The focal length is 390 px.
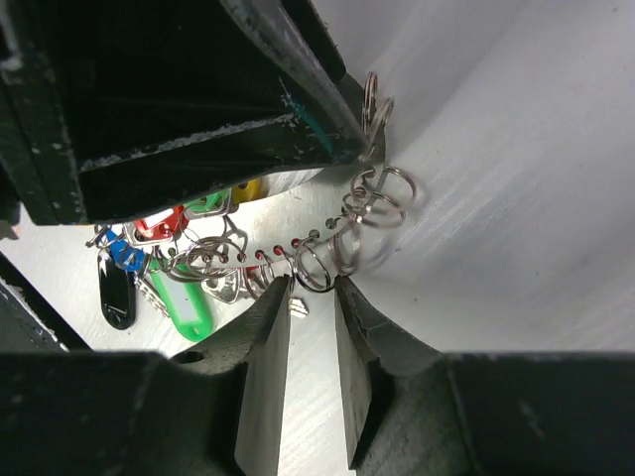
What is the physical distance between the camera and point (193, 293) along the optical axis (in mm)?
184

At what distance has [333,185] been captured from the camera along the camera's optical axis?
0.146m

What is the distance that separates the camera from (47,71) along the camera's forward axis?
0.048m

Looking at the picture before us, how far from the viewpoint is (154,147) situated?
0.077 metres

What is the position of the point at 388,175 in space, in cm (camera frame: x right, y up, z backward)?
(2.6, 2.3, -14.0)

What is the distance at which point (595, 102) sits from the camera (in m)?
0.113

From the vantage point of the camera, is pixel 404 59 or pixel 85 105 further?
pixel 404 59

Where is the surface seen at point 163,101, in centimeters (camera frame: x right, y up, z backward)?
(-3.1, 2.8, -7.8)

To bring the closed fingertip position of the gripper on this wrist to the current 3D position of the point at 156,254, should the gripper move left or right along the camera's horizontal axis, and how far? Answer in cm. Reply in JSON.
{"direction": "left", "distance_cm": 7.0}

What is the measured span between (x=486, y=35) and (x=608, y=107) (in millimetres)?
42

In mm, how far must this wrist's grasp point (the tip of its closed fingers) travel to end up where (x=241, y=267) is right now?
30

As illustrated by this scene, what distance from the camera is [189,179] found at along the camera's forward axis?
9.8 centimetres

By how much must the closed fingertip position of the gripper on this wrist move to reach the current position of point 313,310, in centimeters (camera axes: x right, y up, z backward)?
(0.0, -1.4, -1.5)

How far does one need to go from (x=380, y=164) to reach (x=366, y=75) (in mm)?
31

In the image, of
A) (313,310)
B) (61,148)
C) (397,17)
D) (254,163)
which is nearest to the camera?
(61,148)

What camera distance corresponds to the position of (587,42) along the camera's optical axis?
0.362 ft

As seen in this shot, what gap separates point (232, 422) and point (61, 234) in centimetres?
20.9

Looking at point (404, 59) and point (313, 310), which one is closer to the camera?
point (404, 59)

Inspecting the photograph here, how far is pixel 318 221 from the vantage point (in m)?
0.149

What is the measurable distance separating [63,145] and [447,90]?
0.111m

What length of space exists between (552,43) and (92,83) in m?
0.122

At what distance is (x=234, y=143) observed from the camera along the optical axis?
98 millimetres

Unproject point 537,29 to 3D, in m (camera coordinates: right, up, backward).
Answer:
(0.065, 0.062, -0.114)

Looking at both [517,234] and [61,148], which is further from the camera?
[517,234]

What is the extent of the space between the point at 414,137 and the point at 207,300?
0.120 metres

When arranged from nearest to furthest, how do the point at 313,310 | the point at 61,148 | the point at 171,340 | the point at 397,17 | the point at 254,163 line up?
the point at 61,148 → the point at 254,163 → the point at 397,17 → the point at 313,310 → the point at 171,340

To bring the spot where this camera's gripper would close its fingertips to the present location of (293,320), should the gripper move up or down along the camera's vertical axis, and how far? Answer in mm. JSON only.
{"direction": "down", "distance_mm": 19}
